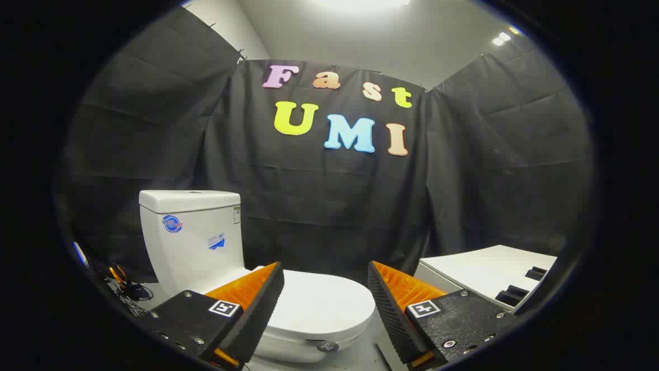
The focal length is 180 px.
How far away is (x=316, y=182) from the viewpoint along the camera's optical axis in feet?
3.896

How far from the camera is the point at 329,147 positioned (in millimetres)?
1257

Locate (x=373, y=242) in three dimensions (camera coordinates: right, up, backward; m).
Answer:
(0.299, -0.441, -1.157)

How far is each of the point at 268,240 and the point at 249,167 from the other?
569 millimetres

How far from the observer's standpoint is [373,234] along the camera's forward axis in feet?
3.829

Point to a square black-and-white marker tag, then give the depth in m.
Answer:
(224, 308), 0.058 m

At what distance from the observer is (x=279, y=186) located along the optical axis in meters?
1.151

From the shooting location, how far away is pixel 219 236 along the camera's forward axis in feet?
1.482

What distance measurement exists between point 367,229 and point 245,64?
1.970 metres

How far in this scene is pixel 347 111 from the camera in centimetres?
134.9

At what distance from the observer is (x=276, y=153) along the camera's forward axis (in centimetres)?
119.4

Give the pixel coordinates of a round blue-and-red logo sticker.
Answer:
(172,224)

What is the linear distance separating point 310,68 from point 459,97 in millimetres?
1378

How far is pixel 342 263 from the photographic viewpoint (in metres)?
1.099

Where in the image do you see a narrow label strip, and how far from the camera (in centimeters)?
[237, 214], 56.8 centimeters

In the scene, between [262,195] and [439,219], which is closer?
[439,219]

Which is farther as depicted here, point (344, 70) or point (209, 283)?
point (344, 70)

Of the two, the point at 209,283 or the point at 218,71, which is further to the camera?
the point at 218,71

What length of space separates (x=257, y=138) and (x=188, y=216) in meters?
0.976

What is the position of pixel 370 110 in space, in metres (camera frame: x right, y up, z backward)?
(0.332, 0.712, -1.375)

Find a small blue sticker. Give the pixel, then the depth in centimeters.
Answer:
(217, 242), 43.9 centimeters
